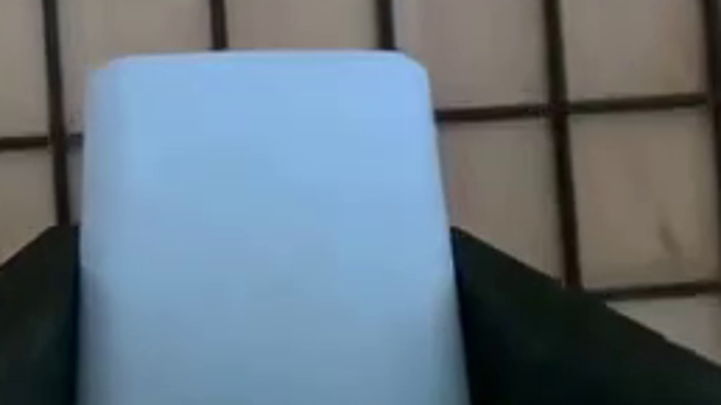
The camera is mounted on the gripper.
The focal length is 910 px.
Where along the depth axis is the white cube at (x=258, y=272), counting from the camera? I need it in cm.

9.4

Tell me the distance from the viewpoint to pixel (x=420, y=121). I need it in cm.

10.3

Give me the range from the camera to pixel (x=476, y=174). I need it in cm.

15.0

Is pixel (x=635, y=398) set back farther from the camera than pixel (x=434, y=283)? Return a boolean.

False

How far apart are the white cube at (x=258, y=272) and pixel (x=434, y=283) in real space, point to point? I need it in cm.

1.8

